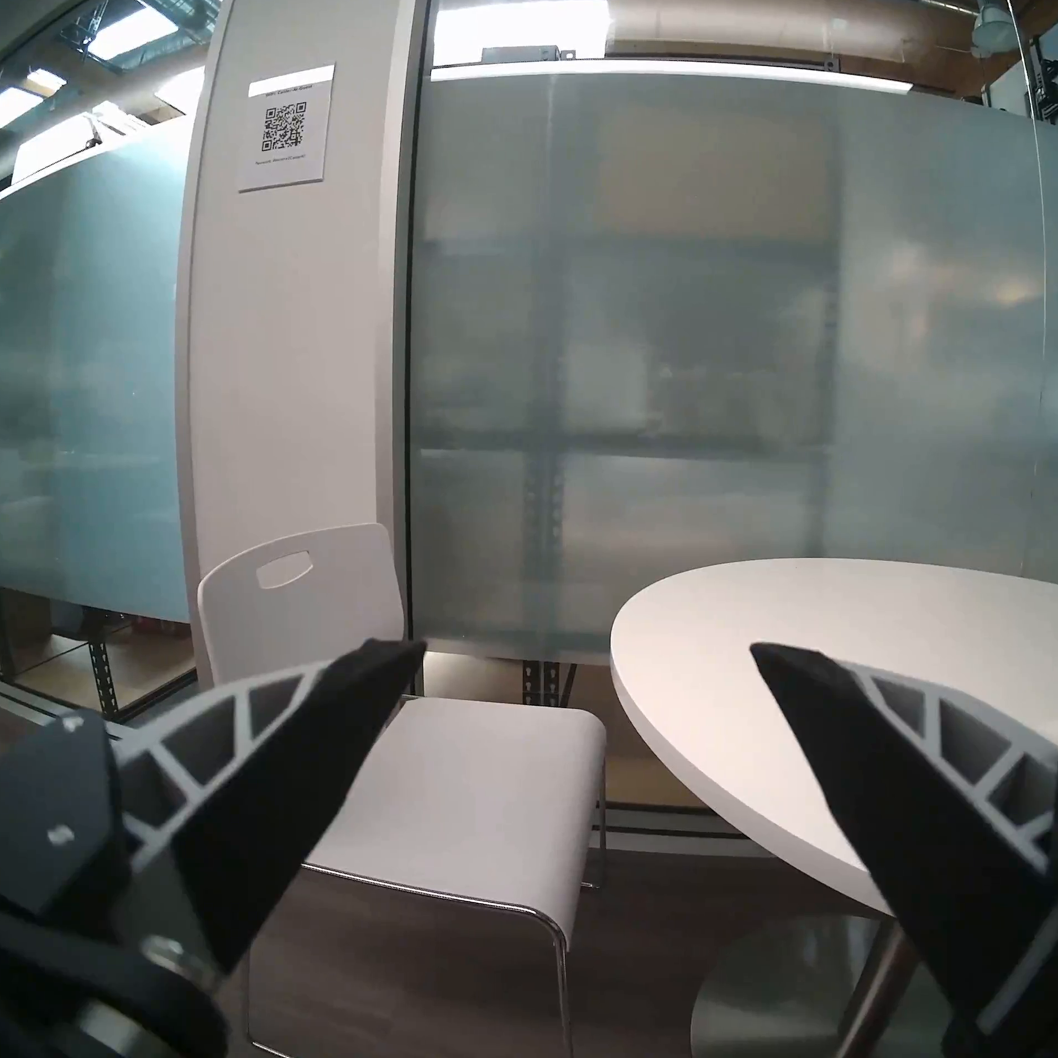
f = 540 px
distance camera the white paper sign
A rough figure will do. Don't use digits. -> One hundred one centimetres.
